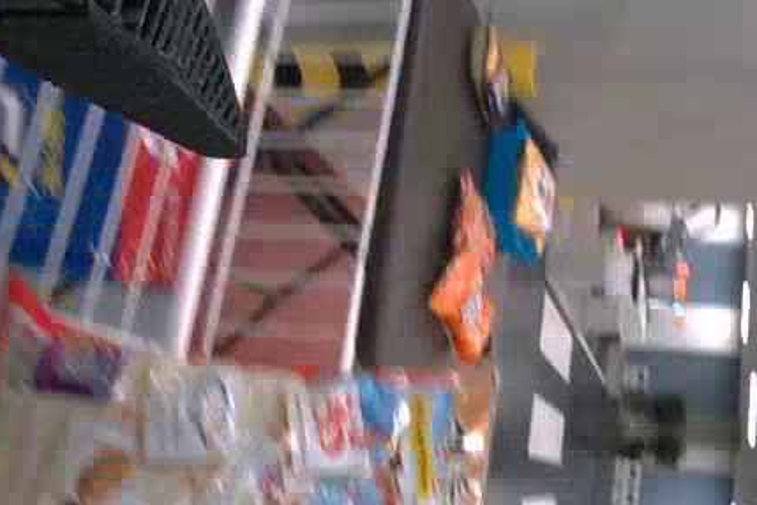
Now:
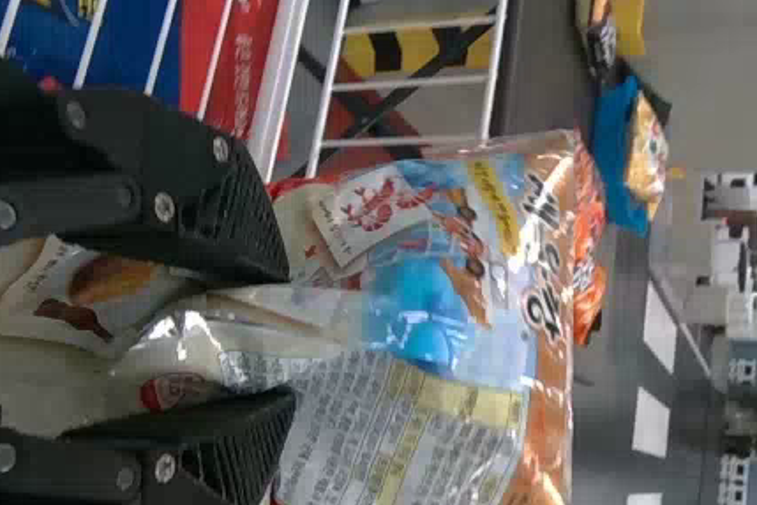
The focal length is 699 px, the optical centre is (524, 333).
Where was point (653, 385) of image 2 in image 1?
[549, 394]
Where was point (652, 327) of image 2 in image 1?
[548, 337]
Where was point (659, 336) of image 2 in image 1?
[555, 345]
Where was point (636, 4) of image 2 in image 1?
[528, 54]
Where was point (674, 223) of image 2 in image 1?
[571, 234]
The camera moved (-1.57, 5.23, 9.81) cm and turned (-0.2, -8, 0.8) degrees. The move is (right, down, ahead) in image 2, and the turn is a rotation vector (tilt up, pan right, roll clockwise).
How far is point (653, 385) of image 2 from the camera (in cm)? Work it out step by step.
In image 1: (549, 394)
Lens distortion: small
Without the rotation = (549, 394) rotated by (0.2, 8, -0.8) degrees = (649, 391)
Shift in y = 391 - 385 = 6 px, too small to triangulate
Depth ≈ 607.8 cm
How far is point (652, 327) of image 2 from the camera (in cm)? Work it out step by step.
In image 1: (548, 337)
Lens distortion: small
Without the rotation = (548, 337) rotated by (0.2, 8, -0.8) degrees = (647, 334)
Shift in y = 334 - 327 = 7 px, too small to triangulate
Depth ≈ 591.8 cm
